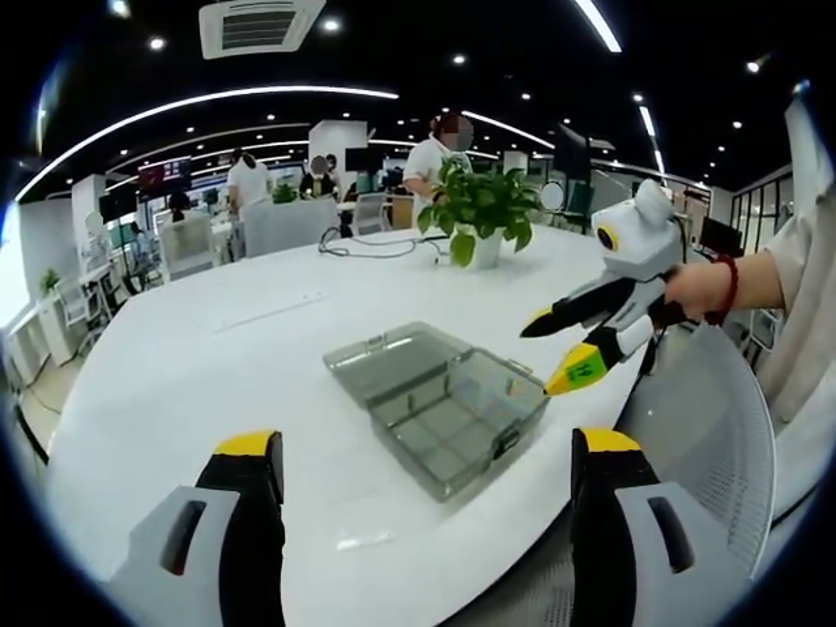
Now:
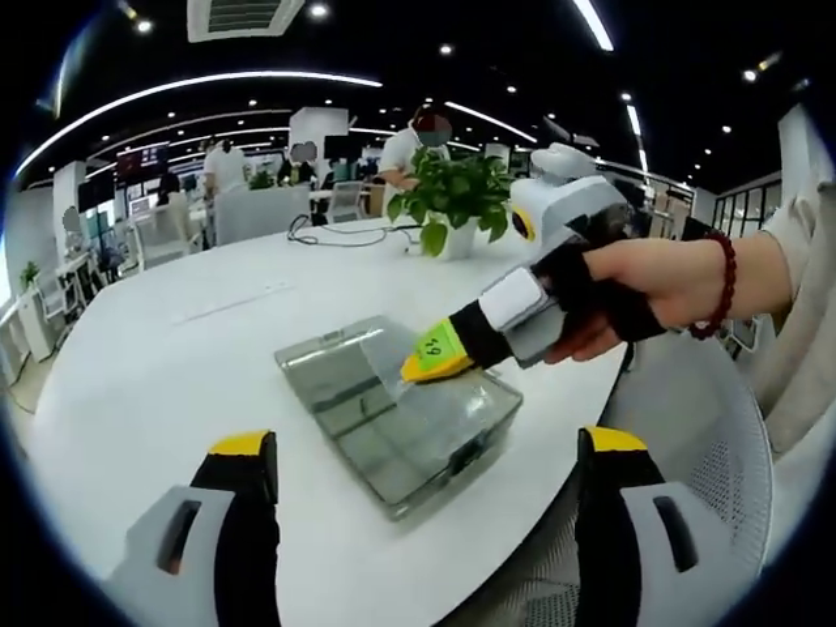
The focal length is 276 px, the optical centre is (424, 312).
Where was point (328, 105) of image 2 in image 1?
[346, 118]
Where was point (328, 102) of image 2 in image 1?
[346, 115]
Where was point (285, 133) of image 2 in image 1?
[304, 147]
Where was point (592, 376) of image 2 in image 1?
[614, 377]
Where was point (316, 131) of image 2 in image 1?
[336, 143]
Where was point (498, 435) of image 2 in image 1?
[531, 425]
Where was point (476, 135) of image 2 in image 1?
[494, 143]
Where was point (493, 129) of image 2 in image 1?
[510, 137]
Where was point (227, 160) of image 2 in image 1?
[250, 173]
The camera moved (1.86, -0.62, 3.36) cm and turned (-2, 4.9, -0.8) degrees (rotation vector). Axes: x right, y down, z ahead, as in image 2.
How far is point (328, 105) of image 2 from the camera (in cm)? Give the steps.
Same point in image 1: (346, 118)
Lens distortion: too large to triangulate
Depth: about 427.1 cm
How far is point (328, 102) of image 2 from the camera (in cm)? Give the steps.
Same point in image 1: (346, 115)
Lens distortion: too large to triangulate
Depth: about 418.6 cm
